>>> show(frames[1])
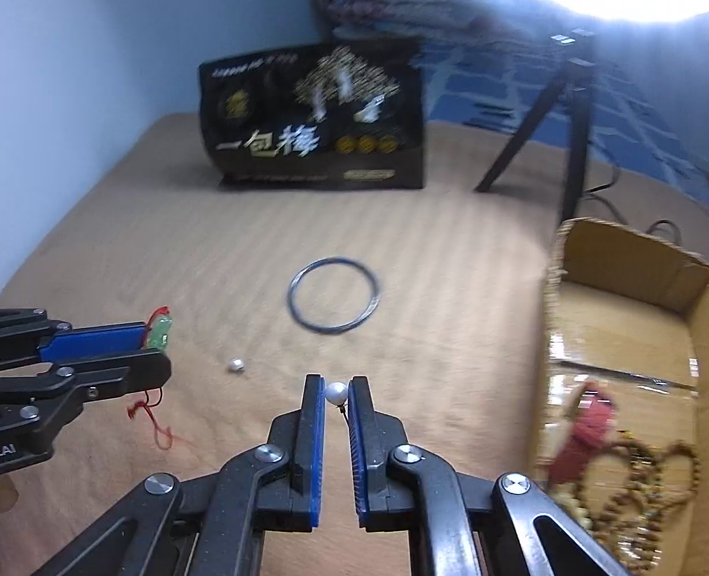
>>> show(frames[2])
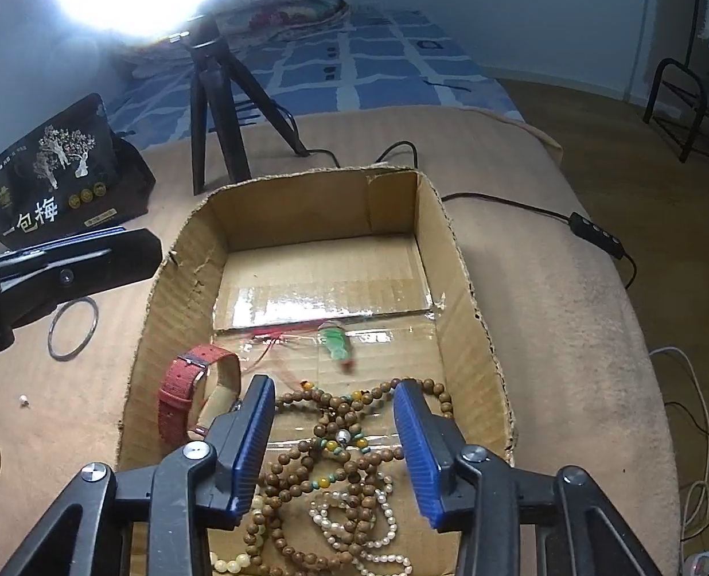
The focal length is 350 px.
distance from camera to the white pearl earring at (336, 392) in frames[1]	11.9 centimeters
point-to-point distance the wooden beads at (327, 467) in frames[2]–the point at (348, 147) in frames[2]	32.6 centimeters
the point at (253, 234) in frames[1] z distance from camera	33.3 centimeters
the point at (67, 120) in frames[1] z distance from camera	37.7 centimeters
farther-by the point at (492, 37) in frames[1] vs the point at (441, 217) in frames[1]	41.9 centimeters
